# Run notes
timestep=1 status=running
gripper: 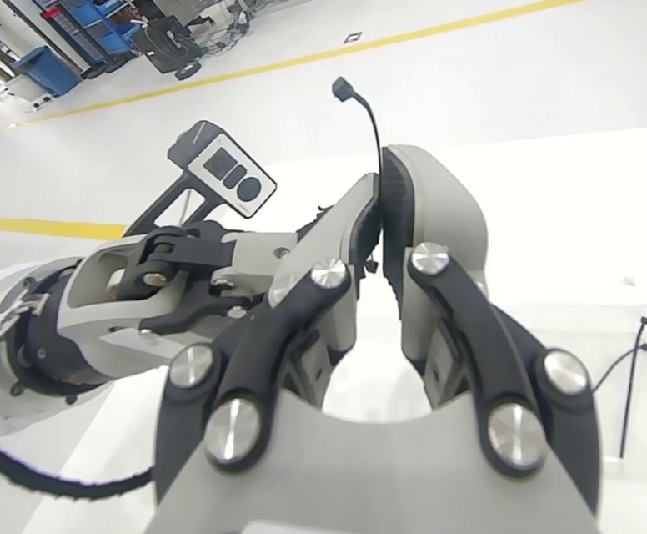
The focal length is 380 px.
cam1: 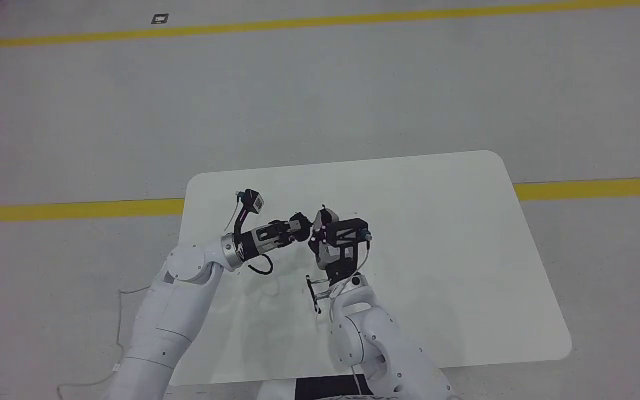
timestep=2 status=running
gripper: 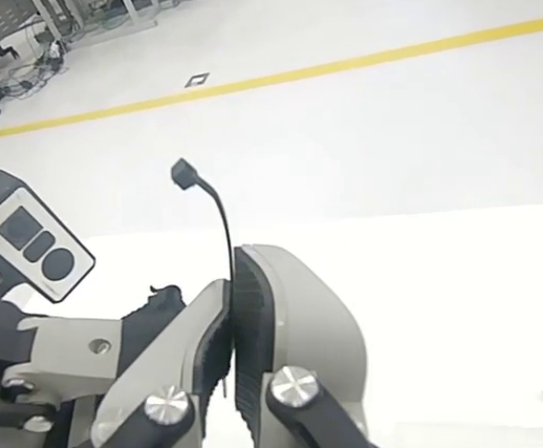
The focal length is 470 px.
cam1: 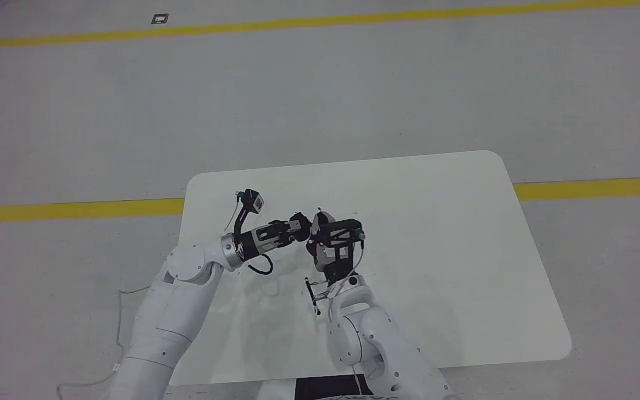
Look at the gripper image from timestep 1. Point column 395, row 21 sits 2.14m from the camera.
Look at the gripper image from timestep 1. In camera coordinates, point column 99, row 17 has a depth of 3.98m.
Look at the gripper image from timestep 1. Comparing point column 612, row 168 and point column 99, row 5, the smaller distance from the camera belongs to point column 612, row 168.
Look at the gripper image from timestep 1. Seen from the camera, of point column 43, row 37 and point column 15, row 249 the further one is point column 43, row 37.
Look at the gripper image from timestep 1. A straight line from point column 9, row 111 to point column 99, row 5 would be 1.91m long.
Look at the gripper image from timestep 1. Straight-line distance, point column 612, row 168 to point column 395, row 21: 2.38m.
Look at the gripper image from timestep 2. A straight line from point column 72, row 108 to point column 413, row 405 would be 3.03m long.
